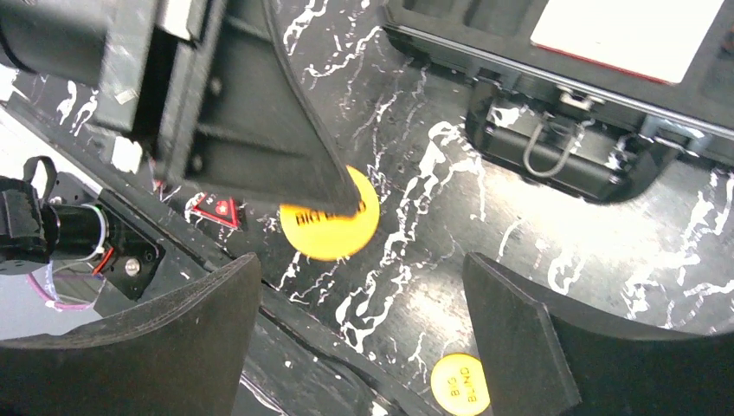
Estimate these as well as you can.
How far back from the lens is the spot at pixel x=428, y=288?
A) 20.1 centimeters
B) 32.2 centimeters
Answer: B
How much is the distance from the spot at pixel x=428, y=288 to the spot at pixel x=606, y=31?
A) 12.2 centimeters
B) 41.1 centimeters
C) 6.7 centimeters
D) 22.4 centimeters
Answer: D
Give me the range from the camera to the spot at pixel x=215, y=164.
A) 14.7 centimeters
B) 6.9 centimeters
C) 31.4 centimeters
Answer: A
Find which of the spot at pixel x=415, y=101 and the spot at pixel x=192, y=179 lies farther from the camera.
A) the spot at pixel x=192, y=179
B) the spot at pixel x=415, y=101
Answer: B
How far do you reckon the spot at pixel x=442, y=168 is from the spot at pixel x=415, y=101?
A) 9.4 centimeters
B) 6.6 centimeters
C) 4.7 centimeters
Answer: B
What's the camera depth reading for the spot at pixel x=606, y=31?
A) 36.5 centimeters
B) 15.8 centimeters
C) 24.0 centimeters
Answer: C
